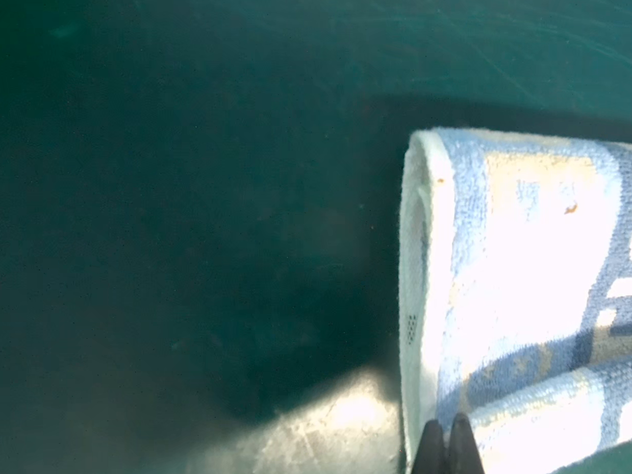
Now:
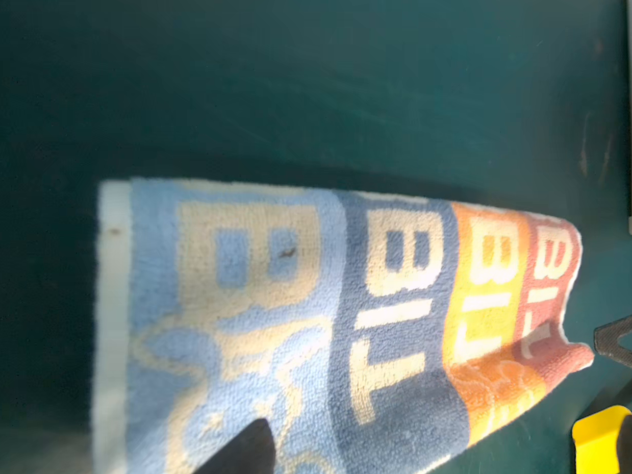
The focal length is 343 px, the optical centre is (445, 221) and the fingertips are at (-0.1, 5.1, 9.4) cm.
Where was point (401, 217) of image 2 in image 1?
out of view
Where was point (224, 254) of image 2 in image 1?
[523, 208]
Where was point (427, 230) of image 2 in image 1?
out of view
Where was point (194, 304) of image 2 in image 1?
[497, 257]
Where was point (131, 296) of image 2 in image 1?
[454, 245]
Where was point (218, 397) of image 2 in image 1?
[495, 348]
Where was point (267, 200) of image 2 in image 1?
[548, 151]
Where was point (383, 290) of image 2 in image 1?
out of view
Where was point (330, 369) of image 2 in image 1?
[578, 335]
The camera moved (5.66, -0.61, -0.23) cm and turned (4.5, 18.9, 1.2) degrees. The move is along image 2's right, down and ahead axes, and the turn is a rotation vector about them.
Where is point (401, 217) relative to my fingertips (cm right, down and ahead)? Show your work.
Match in image 1: out of view, so can't triangulate
Depth ~ 14.7 cm
Right of the camera = (x - centre x) * depth / focal length = (401 - 445) * 14.7 / 343 = -1.9 cm
Down from the camera = (y - centre y) * depth / focal length = (217 - 221) * 14.7 / 343 = -0.2 cm
From the fingertips = (right, down, depth) - fingertips = (-1.9, -0.2, 14.7) - (-0.1, 5.1, 9.4) = (-1.8, -5.3, 5.3) cm
Between the fingers? no
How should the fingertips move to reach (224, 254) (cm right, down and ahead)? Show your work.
Match in image 1: (523, 208)
Lens distortion: small
Without the rotation = (523, 208) rotated by (-4.5, -18.9, -1.2) degrees = (408, 235)
Parallax in x = 408 - 224 = 184 px
Pixels from centre = 408 - 445 = -37 px
Depth = (focal length * move right - pixels from centre * move ahead) / parallax = (343 * 5.66 - (-37) * (-0.23)) / 184 = (1941.38 - 8.51) / 184 = 1932.87 / 184 = 10.5 cm
Right of the camera = (x - centre x) * depth / focal length = (224 - 445) * 10.5 / 343 = -6.8 cm
Down from the camera = (y - centre y) * depth / focal length = (254 - 221) * 10.5 / 343 = 1.0 cm
From the fingertips = (right, down, depth) - fingertips = (-6.8, 1.0, 10.5) - (-0.1, 5.1, 9.4) = (-6.7, -4.1, 1.1) cm
Between the fingers? no
